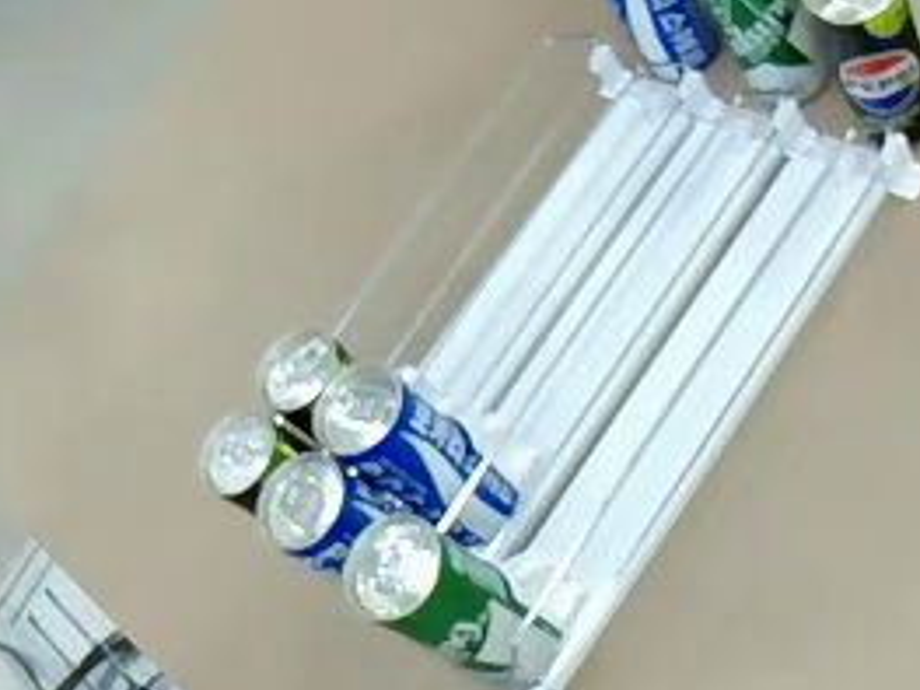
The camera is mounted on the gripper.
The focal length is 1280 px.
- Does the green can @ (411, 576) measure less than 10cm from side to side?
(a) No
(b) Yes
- (b)
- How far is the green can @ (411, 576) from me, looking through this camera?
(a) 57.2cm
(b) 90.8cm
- (a)
